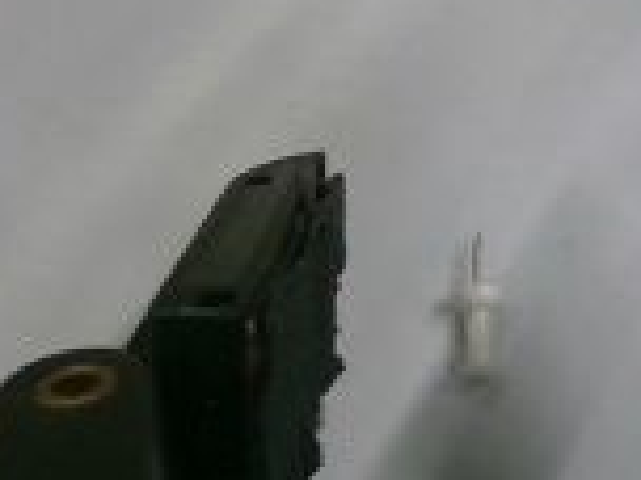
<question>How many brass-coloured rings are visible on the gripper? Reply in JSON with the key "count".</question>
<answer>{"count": 1}</answer>
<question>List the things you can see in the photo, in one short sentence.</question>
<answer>There is a dark gripper finger with a brass-coloured ring, and a small white part with a thin metal tip on a pale surface.</answer>
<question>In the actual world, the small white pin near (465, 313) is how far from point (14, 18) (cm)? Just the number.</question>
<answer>9</answer>
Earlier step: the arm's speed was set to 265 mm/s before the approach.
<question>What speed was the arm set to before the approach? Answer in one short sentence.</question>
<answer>The arm's speed was set to 265 mm/s.</answer>
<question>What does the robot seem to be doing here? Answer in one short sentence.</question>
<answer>The gripper seems to be moving in to pick something up from a pale surface.</answer>
